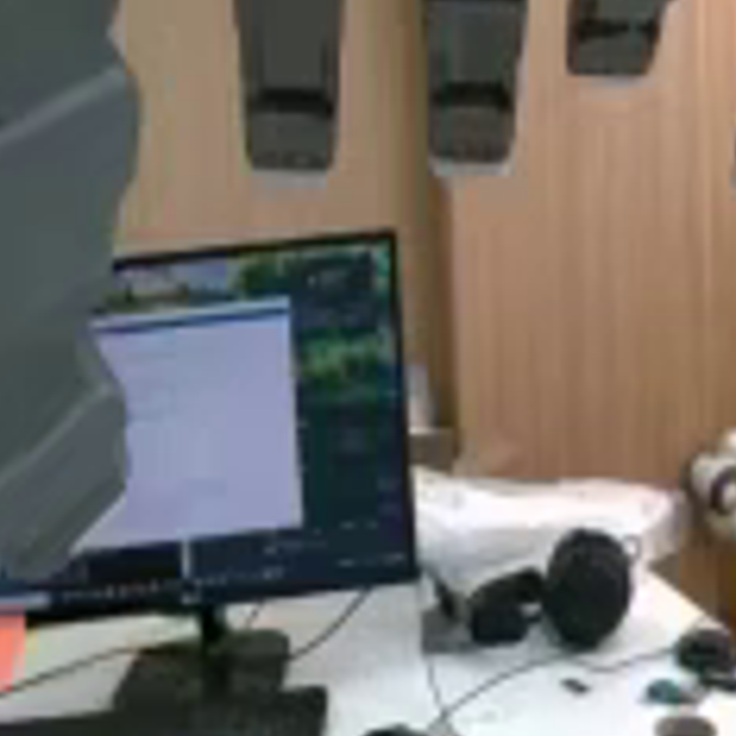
So which is further, the spot at pixel x=235, y=474 or the spot at pixel x=430, y=298?
The spot at pixel x=430, y=298.

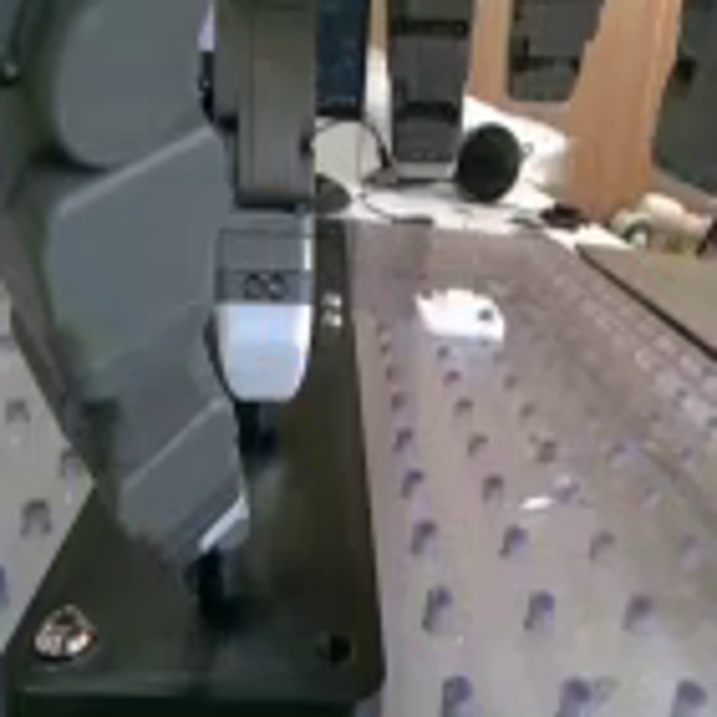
So which is further, the spot at pixel x=129, y=628 or the spot at pixel x=587, y=160?
The spot at pixel x=587, y=160.

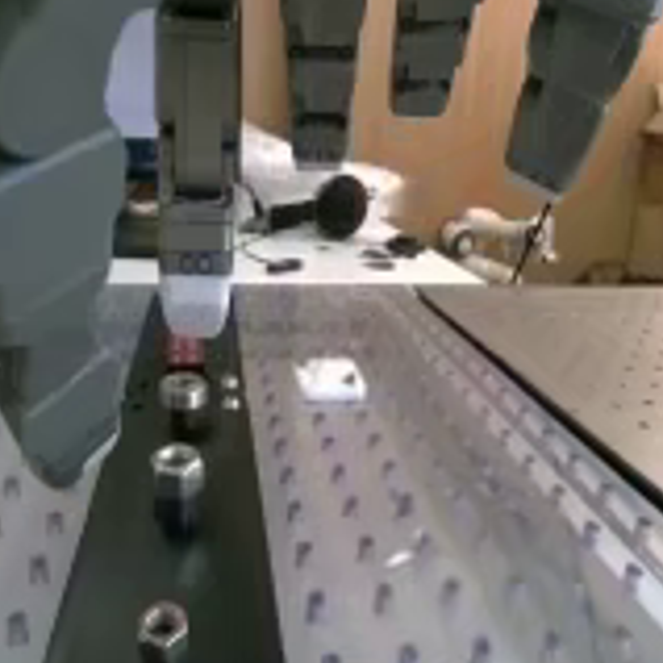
So which is further, the spot at pixel x=435, y=489 or the spot at pixel x=260, y=156?
The spot at pixel x=260, y=156.

